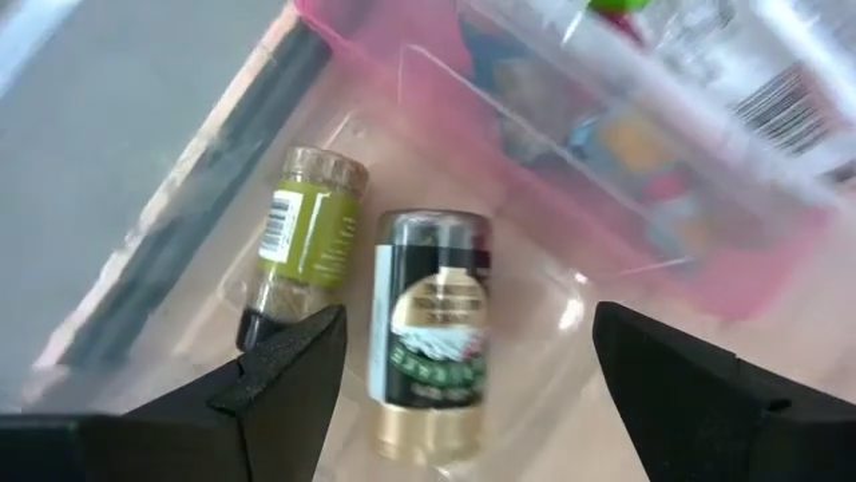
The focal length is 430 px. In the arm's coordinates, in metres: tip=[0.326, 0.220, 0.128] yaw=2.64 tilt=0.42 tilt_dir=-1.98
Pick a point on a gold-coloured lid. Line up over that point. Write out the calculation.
Gold-coloured lid: pixel (428, 434)
Where the gripper would land: (464, 302)
Error right in the image ≈ -0.016 m
Error up in the image ≈ -0.057 m
Image right, in the arm's axes = (cos(yaw), sin(yaw)) = (cos(2.64), sin(2.64)) = (-0.877, 0.481)
Image up, in the arm's axes = (-sin(yaw), cos(yaw)) = (-0.481, -0.877)
Move = error right × image right + error up × image up = -0.016 × (-0.877, 0.481) + (-0.057) × (-0.481, -0.877) = (0.041, 0.042) m
Goal = tip + move = (0.326, 0.220) + (0.041, 0.042) = (0.367, 0.262) m
Length of the move = √(0.041² + 0.042²) = 0.059 m
Lined up already (within 0.02 m)? 0.059 ≥ 0.02, so no
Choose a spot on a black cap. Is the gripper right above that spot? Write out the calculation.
Black cap: pixel (254, 328)
Where the gripper would land: (464, 302)
Error right in the image ≈ -0.100 m
Error up in the image ≈ -0.013 m
Image right, in the arm's axes = (cos(yaw), sin(yaw)) = (cos(2.64), sin(2.64)) = (-0.877, 0.481)
Image up, in the arm's axes = (-sin(yaw), cos(yaw)) = (-0.481, -0.877)
Move = error right × image right + error up × image up = -0.100 × (-0.877, 0.481) + (-0.013) × (-0.481, -0.877) = (0.094, -0.037) m
Goal = tip + move = (0.326, 0.220) + (0.094, -0.037) = (0.420, 0.183) m
Length of the move = √(0.094² + (-0.037)²) = 0.101 m
Lined up (within 0.02 m)? 0.101 ≥ 0.02, so no
